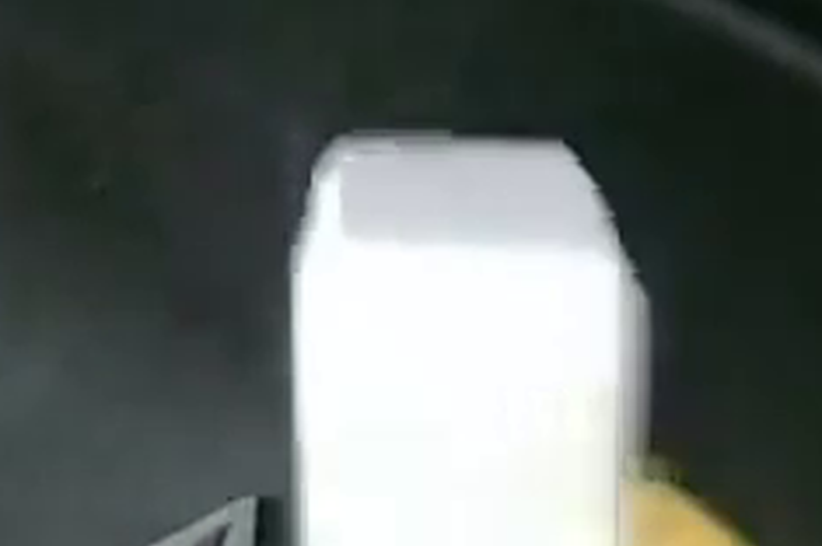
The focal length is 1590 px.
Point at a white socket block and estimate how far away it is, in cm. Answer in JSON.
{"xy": [470, 309], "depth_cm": 10.6}
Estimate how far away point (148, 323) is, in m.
0.13
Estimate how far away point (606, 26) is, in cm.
12.2
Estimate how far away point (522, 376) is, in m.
0.11
